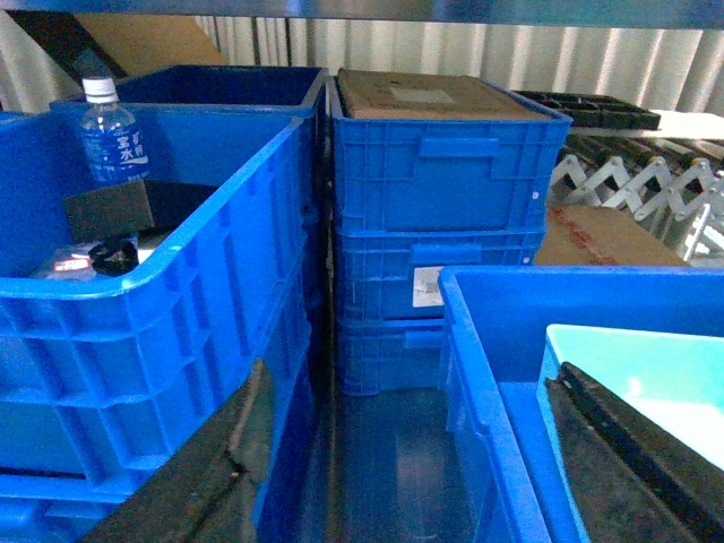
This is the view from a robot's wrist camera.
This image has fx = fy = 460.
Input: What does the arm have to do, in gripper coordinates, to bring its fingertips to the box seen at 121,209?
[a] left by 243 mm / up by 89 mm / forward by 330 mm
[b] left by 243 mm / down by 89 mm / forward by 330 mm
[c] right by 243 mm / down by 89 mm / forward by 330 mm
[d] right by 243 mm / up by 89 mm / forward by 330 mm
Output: b
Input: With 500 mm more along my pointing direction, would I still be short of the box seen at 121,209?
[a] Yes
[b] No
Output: b
